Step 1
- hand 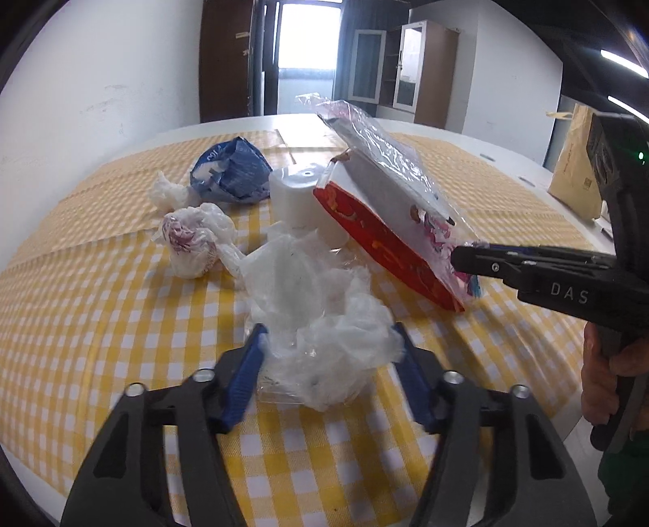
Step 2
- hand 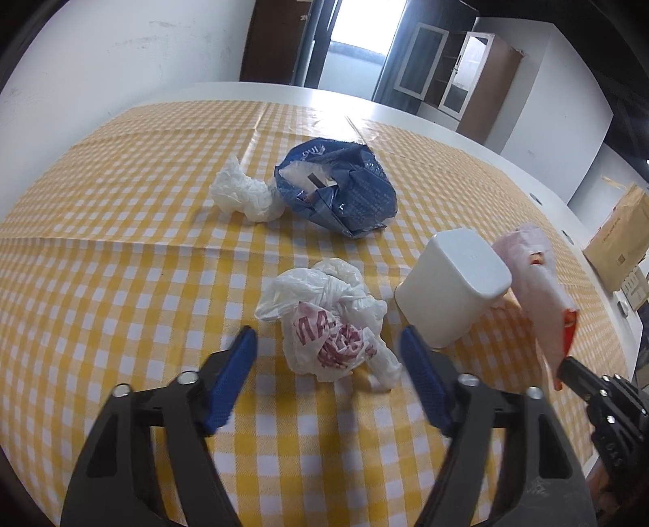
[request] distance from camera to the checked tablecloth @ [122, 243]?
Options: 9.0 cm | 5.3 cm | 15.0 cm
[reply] 15.0 cm
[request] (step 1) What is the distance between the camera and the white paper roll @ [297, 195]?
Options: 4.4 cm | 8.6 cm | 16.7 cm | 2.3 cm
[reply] 16.7 cm
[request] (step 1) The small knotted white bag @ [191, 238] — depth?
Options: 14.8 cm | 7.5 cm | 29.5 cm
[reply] 14.8 cm
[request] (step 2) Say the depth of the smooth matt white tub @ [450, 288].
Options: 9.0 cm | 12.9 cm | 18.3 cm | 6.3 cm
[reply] 12.9 cm
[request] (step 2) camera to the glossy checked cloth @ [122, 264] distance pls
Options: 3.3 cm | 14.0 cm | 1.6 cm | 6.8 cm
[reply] 14.0 cm
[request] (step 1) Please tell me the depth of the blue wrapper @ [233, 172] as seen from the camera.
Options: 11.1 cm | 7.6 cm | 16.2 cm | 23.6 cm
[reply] 23.6 cm
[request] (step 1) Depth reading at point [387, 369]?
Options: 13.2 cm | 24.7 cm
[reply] 13.2 cm
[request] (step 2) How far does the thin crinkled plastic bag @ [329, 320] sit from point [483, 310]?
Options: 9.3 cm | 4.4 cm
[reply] 9.3 cm
